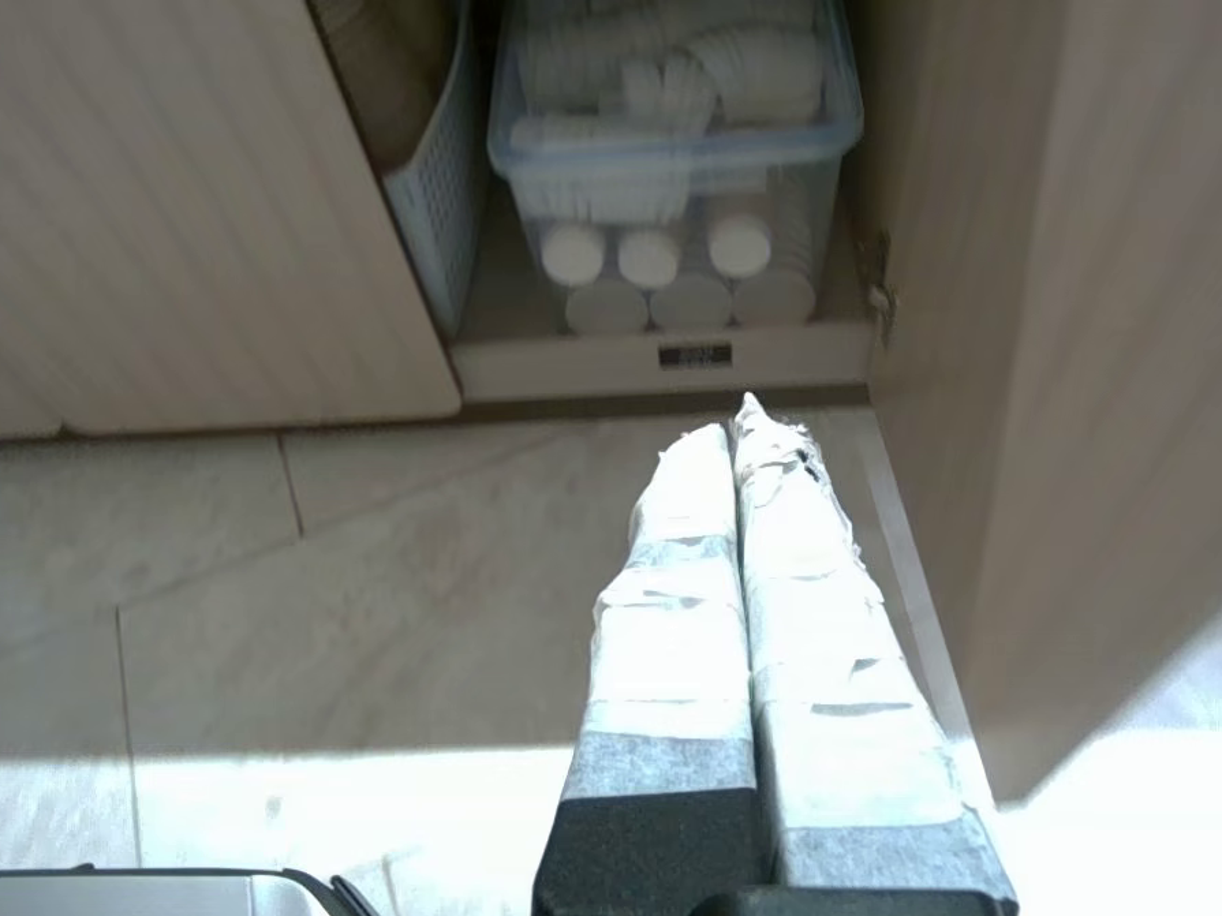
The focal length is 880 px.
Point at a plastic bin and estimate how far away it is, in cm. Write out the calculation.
Position in the image: (677, 104)
Edge pixels: (494, 166), (837, 166)
Size in pixels = 837 - 494 = 343 px
Real size ≈ 28.1 cm
Depth = focal length * real size / size in pixels = 880 * 28.1 / 343 = 72.1 cm
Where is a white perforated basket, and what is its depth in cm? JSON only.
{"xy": [434, 189], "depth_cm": 79.7}
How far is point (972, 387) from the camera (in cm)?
58.4
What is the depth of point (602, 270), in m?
0.82
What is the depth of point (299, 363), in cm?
83.8
